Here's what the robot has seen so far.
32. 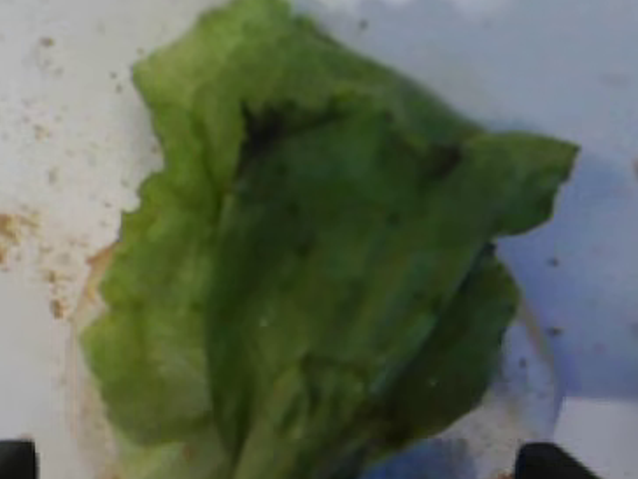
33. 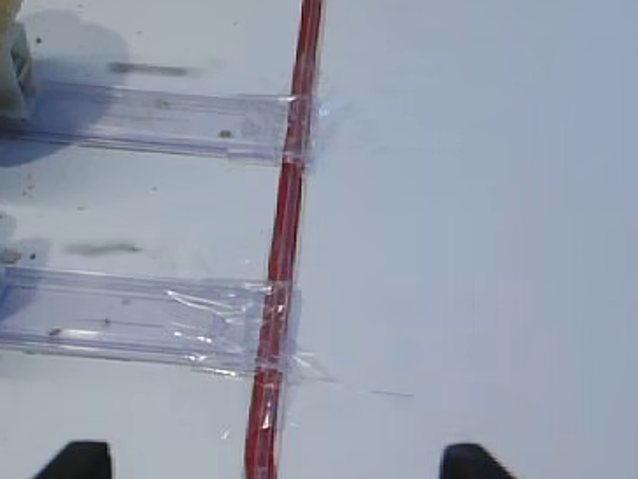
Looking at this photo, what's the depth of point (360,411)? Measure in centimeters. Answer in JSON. {"value_cm": 31.3}
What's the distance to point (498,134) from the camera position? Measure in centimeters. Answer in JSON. {"value_cm": 40.4}
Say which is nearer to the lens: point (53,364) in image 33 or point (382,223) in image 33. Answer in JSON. {"value": "point (53,364) in image 33"}
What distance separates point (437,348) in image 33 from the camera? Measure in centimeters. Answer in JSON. {"value_cm": 33.1}
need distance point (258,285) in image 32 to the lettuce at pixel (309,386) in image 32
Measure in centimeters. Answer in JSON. {"value_cm": 1.5}
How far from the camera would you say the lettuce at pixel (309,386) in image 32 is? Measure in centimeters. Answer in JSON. {"value_cm": 10.7}
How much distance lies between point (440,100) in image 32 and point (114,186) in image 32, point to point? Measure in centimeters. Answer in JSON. {"value_cm": 6.0}
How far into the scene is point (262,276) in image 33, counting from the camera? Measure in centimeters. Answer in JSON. {"value_cm": 34.7}
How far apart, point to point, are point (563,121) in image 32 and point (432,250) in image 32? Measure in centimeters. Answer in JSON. {"value_cm": 4.1}
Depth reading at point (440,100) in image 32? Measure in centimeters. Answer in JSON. {"value_cm": 14.0}
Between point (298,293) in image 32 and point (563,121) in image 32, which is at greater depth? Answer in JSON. {"value": "point (563,121) in image 32"}
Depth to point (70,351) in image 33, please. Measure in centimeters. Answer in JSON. {"value_cm": 32.1}
